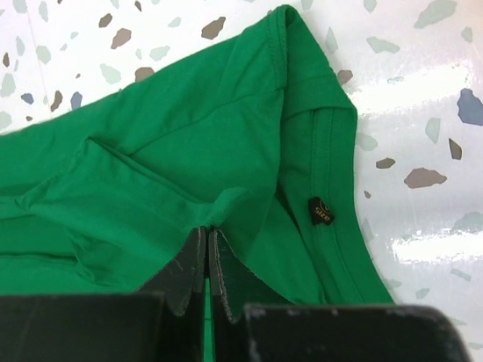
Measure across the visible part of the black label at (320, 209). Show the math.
True size ≈ 1.6 cm
Opposite edges: (320, 199), (320, 223)
Size in pixels = 223 - 199 = 24 px
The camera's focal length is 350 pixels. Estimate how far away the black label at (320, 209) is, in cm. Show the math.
Distance = focal length * true size / size in pixels = 350 * 1.6 / 24 = 23.3 cm
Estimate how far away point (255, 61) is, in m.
0.21
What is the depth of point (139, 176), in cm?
25.8
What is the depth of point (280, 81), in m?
0.21
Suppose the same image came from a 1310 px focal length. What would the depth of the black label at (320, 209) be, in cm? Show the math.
Distance = focal length * true size / size in pixels = 1310 * 1.6 / 24 = 87.3 cm
